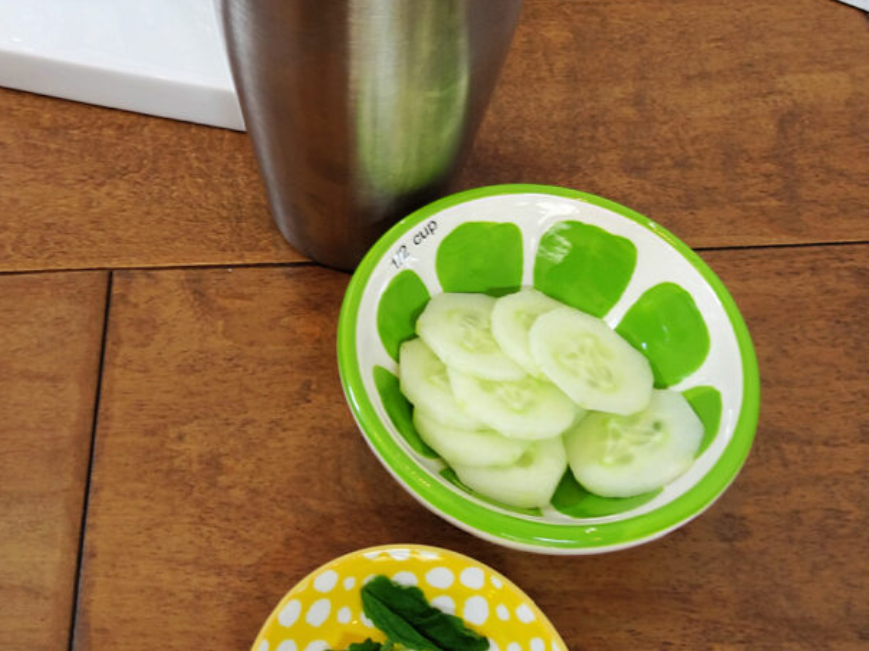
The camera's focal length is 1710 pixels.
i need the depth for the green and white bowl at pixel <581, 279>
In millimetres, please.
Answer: 469
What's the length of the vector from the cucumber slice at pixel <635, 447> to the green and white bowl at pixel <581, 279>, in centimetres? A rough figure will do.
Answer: 6
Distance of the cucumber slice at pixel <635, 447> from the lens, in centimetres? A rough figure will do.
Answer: 42
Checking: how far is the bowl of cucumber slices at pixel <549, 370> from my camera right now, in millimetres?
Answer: 436
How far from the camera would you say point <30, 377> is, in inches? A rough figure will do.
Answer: 19
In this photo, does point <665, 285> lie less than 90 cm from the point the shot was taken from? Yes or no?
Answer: yes
